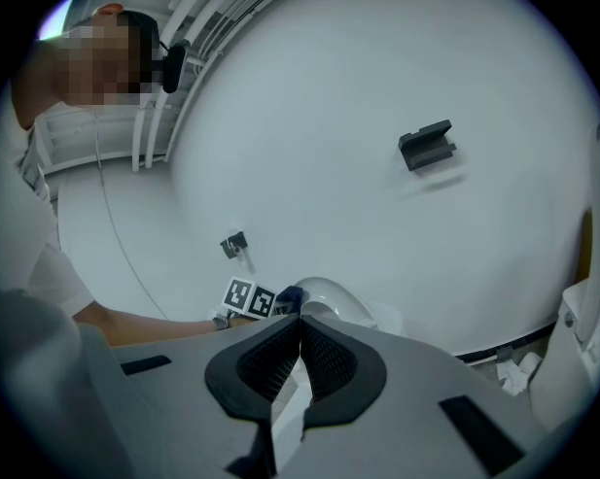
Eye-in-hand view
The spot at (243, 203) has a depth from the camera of 87.0 cm.
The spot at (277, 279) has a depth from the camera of 89.7 cm.
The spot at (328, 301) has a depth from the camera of 37.0 cm.
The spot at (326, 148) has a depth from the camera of 53.2 cm.
